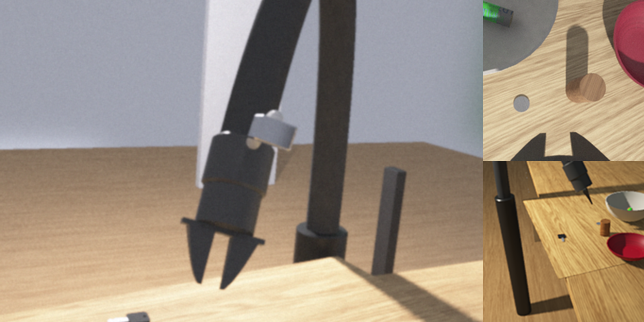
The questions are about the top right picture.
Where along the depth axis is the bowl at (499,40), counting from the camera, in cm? 22.8 cm.
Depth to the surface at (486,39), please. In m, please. 0.225 m.
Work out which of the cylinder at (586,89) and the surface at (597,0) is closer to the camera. The cylinder at (586,89).
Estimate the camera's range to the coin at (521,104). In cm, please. 22.8 cm.
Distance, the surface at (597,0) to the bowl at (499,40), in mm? 167 mm.
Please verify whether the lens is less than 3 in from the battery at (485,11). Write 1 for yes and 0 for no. 0
